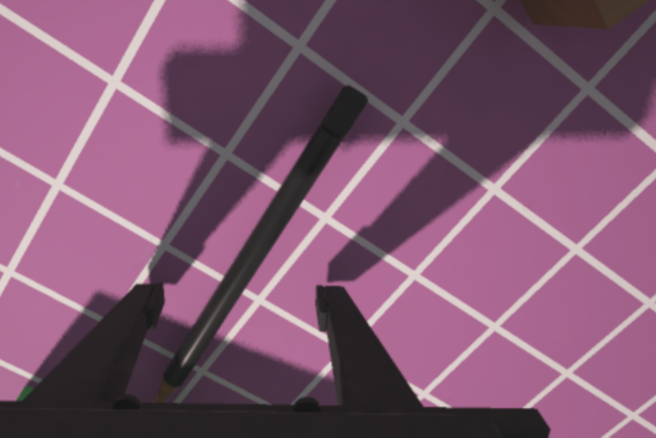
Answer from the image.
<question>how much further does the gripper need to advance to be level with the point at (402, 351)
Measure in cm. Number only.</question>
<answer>0.6</answer>
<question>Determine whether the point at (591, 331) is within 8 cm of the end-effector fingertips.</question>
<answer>No.</answer>
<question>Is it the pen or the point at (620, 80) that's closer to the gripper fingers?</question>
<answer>pen</answer>
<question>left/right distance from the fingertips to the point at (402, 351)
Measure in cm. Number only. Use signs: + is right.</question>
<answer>5.7</answer>
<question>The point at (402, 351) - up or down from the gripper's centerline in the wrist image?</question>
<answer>down</answer>
